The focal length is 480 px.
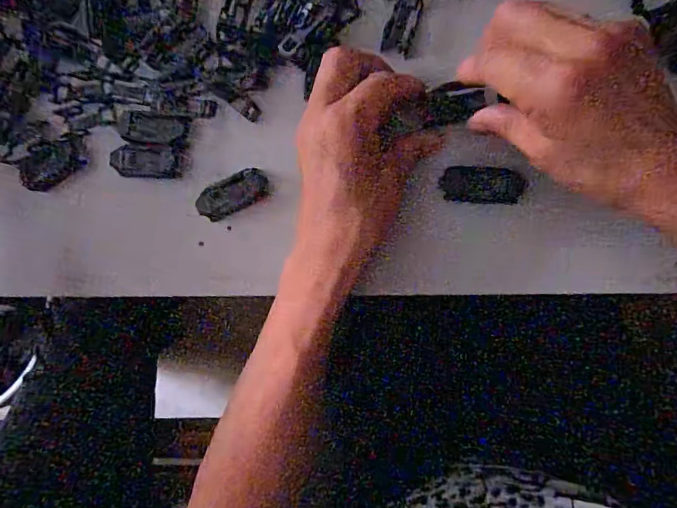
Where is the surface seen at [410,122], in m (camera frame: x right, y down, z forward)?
(0.043, -0.080, 0.291)

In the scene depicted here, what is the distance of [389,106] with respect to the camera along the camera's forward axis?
0.904 ft

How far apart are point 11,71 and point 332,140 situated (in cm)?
25.9

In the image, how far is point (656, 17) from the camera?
0.287 m

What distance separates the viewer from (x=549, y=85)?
0.219 m

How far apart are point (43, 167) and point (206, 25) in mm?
155

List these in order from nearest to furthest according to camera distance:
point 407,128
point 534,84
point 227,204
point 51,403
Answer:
1. point 534,84
2. point 407,128
3. point 227,204
4. point 51,403

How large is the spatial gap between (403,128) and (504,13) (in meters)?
0.079

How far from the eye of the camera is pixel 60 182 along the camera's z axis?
1.136ft

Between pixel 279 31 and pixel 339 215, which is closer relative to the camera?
pixel 339 215

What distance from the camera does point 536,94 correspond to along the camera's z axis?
224 millimetres

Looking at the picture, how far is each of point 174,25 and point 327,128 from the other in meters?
0.155

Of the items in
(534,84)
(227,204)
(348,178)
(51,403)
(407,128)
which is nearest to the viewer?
(534,84)

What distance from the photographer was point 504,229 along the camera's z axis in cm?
31.0

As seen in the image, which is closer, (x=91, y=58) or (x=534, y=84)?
(x=534, y=84)

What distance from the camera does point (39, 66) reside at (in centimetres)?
34.9

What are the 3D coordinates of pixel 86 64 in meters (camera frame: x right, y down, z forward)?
(-0.182, -0.137, 0.346)

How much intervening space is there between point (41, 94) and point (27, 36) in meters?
0.042

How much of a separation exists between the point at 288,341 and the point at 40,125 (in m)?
0.244

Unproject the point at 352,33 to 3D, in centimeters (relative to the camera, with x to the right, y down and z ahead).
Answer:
(0.9, -14.4, 31.4)

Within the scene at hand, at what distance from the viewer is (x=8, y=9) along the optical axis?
34.2 centimetres

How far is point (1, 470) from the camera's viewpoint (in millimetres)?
456

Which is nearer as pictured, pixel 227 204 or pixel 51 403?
pixel 227 204
